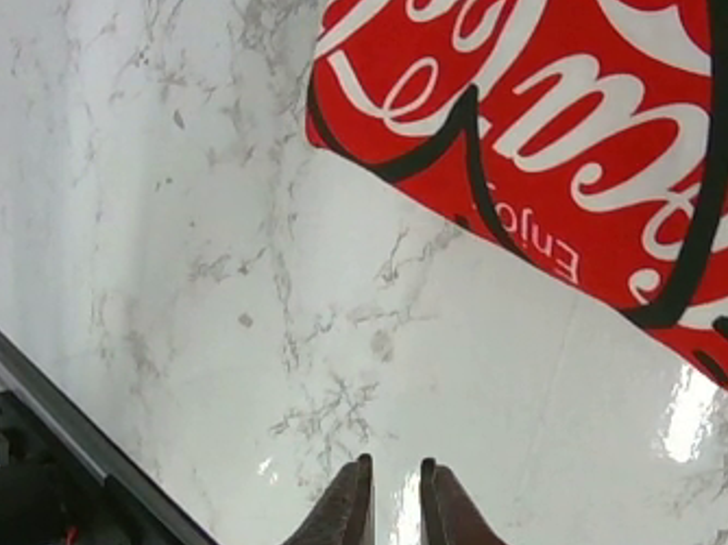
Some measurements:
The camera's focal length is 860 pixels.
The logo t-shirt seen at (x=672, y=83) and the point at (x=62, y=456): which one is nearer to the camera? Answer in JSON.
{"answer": "logo t-shirt seen at (x=672, y=83)"}
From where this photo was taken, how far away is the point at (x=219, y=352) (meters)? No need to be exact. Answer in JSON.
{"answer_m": 0.44}
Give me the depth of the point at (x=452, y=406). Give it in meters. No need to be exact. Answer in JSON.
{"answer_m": 0.32}
